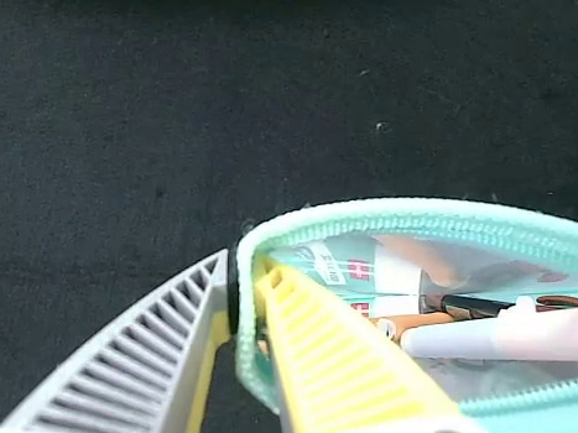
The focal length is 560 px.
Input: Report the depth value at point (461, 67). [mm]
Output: 315
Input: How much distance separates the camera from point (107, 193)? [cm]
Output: 30.2
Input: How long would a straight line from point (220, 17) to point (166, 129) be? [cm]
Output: 7.8
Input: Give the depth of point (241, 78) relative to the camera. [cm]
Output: 31.8
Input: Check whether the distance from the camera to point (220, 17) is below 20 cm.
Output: no
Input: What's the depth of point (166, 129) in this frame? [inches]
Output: 12.3
